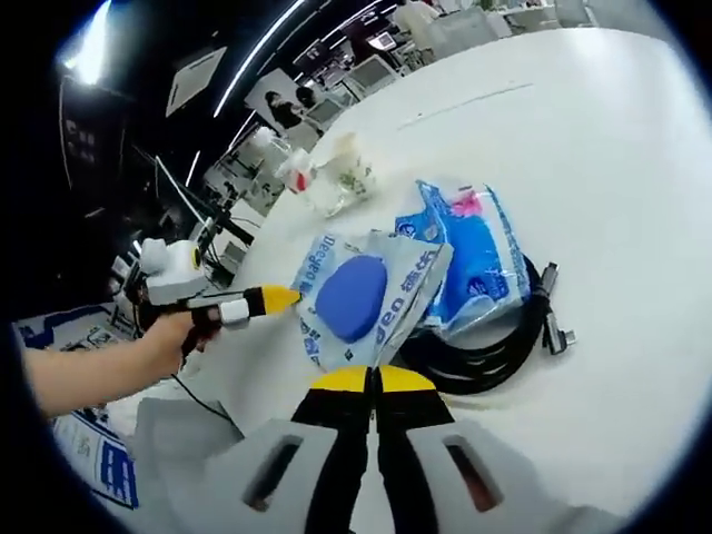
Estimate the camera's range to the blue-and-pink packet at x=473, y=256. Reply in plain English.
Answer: Relative to the camera, the blue-and-pink packet at x=473, y=256 sits at a depth of 147 millimeters.
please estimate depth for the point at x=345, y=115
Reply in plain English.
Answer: Relative to the camera, the point at x=345, y=115 sits at a depth of 907 millimeters.
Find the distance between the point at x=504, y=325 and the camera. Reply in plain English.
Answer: From where the picture was taken, the point at x=504, y=325 is about 129 millimeters away.
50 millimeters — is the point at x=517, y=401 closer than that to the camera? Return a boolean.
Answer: False
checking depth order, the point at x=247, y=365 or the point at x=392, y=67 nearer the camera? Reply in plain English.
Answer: Weighing the point at x=247, y=365 against the point at x=392, y=67 for camera distance, the nearer is the point at x=247, y=365.
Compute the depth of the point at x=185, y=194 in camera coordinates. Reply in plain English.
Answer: Measured from the camera, the point at x=185, y=194 is 535 millimeters away.
